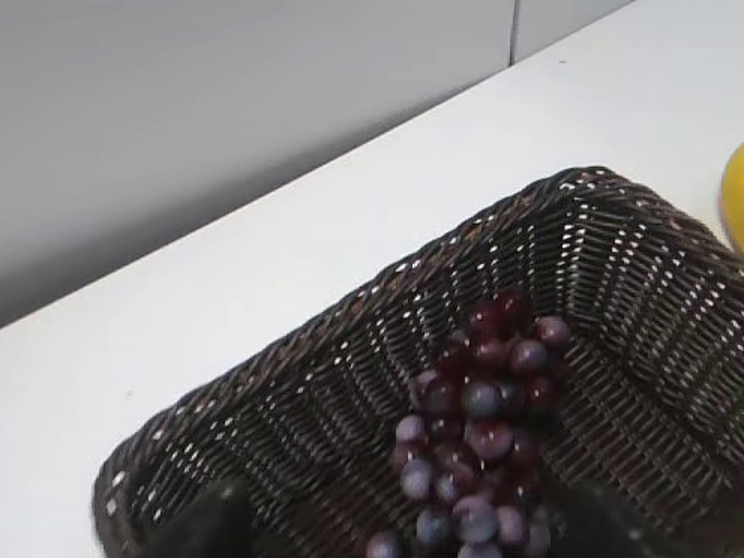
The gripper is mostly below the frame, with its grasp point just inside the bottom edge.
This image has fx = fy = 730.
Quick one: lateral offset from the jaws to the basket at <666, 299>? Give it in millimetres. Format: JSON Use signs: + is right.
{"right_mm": 130}
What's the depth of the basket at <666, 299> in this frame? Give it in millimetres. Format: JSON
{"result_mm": 361}
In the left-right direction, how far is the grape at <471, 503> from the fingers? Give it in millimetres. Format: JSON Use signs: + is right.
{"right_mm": 32}
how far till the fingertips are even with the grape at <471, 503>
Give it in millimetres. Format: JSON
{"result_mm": 187}
